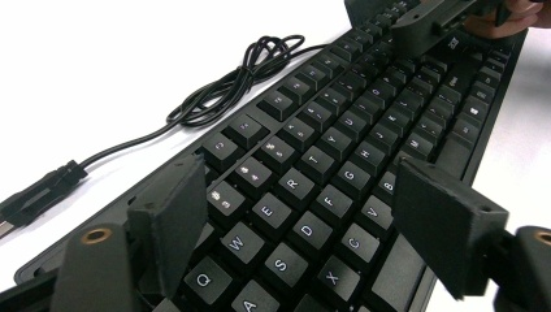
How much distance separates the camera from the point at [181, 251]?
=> roughly 7.6 cm
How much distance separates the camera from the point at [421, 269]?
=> roughly 12.1 cm
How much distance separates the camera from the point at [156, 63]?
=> roughly 21.0 cm
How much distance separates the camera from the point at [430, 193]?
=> roughly 7.8 cm
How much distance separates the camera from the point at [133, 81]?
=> roughly 19.5 cm
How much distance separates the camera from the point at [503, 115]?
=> roughly 21.8 cm
